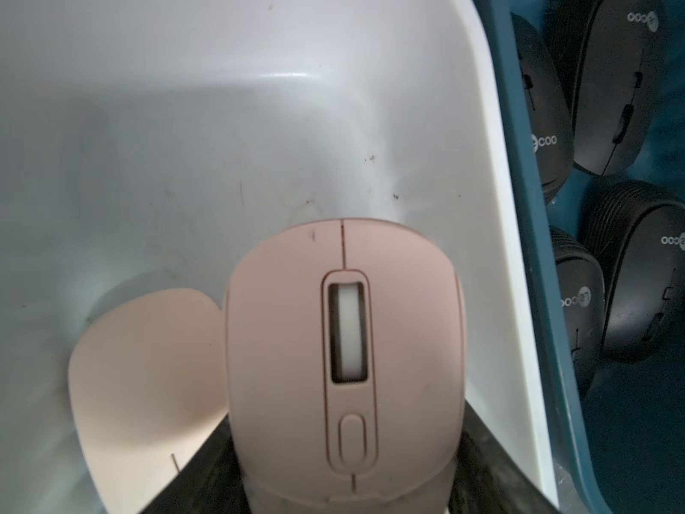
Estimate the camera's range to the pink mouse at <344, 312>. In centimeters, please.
6.1
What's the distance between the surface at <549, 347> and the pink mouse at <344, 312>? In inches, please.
2.8
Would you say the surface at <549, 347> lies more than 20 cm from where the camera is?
No
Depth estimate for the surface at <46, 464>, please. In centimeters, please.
10.1
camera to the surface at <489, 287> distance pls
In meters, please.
0.090
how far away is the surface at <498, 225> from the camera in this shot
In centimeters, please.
8.1
